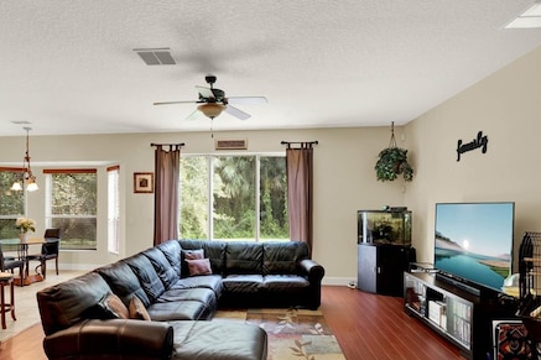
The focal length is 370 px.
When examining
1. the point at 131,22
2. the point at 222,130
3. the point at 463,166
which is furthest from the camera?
the point at 222,130

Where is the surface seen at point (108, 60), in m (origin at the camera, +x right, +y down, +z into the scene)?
(-1.51, -1.10, 3.31)

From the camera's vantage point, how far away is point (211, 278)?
15.1 feet

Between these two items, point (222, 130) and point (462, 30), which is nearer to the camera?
point (462, 30)

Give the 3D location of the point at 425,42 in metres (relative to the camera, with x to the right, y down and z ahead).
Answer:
(1.24, -1.11, 3.24)

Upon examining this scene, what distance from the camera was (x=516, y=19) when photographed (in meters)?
2.93

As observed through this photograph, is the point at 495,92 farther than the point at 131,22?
Yes

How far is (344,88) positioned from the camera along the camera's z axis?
436 cm

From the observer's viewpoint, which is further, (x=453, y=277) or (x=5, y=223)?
(x=5, y=223)

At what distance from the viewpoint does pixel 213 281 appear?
4.48 meters

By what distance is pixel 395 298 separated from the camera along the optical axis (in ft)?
17.9

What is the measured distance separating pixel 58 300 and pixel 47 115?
3.85 m

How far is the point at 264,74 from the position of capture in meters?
3.84

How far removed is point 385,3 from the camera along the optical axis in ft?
8.55

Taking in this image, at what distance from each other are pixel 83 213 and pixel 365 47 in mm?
6697

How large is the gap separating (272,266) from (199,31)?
3386 mm

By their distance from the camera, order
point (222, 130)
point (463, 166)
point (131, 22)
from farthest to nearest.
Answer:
point (222, 130)
point (463, 166)
point (131, 22)

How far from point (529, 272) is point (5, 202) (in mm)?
8535

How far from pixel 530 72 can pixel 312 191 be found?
337 centimetres

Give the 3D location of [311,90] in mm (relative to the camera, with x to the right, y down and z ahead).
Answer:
(445, -1019, 4409)

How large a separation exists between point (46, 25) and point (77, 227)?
5.88m

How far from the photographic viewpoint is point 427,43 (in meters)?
3.27

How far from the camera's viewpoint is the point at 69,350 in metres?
2.19
